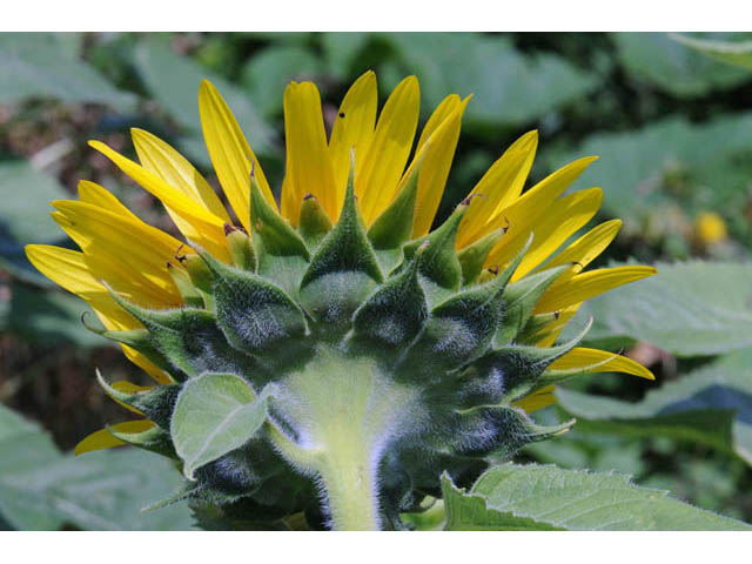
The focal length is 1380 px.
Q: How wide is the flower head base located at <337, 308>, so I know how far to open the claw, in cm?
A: Maybe 17 centimetres.
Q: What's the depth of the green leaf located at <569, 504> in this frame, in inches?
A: Its depth is about 14 inches.
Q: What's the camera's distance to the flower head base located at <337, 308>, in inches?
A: It's roughly 15 inches from the lens.
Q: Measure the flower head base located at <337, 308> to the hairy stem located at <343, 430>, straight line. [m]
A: Best guess: 0.03 metres.
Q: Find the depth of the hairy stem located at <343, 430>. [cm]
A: The depth is 38 centimetres.
